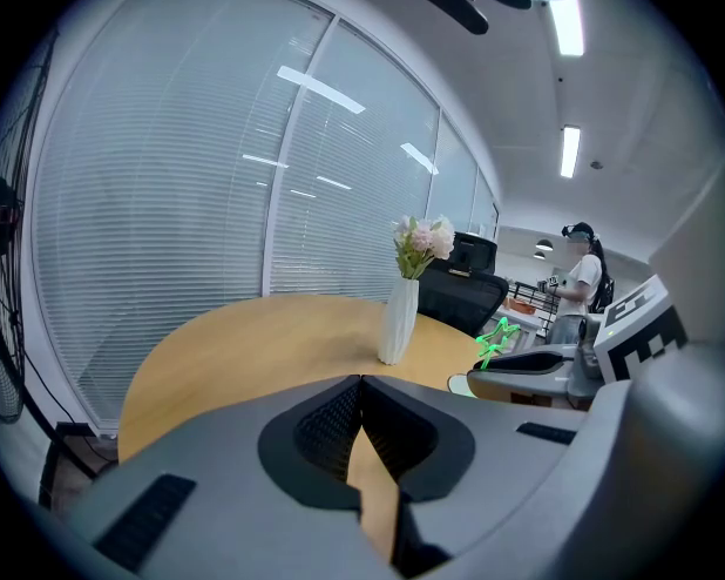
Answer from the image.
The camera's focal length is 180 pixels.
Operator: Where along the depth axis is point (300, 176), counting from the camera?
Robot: 26.4 in
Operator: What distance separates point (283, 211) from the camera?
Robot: 26.7 in
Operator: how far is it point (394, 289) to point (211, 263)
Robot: 26.6 in
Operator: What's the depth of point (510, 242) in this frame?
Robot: 142.1 in
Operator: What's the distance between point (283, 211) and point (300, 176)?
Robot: 6.9 in
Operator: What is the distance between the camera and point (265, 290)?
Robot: 28.5 in
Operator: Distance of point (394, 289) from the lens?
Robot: 15.3 in
